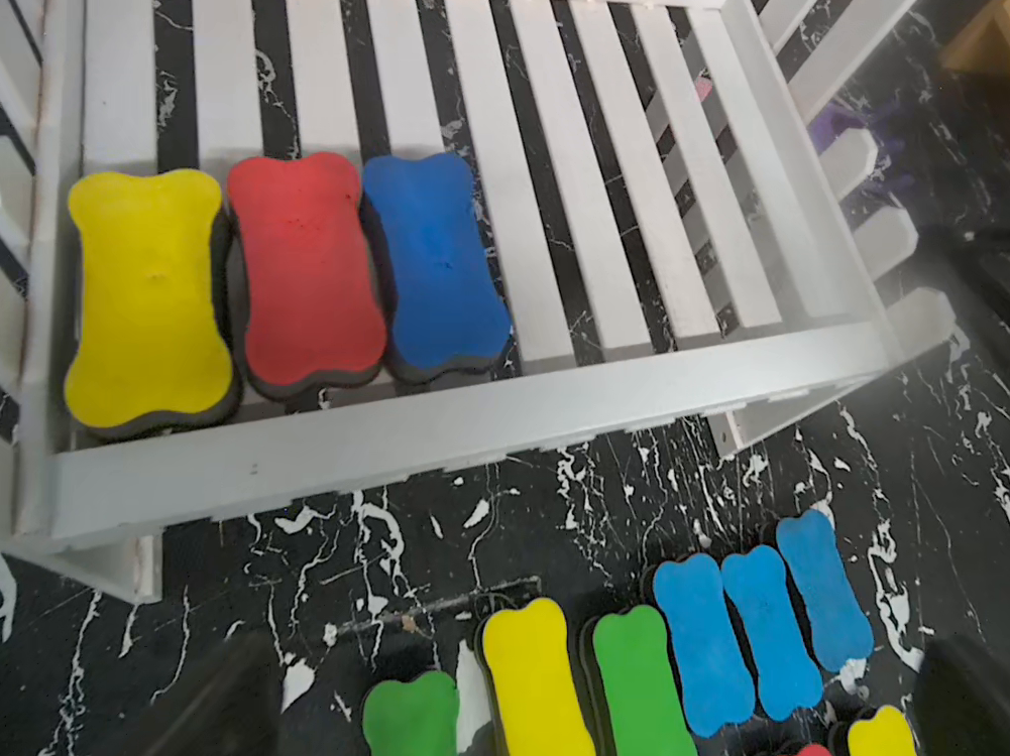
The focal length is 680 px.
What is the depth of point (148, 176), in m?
0.189
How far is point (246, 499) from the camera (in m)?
0.164
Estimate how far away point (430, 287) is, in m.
0.209
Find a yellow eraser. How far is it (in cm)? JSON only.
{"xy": [148, 297], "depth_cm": 17.2}
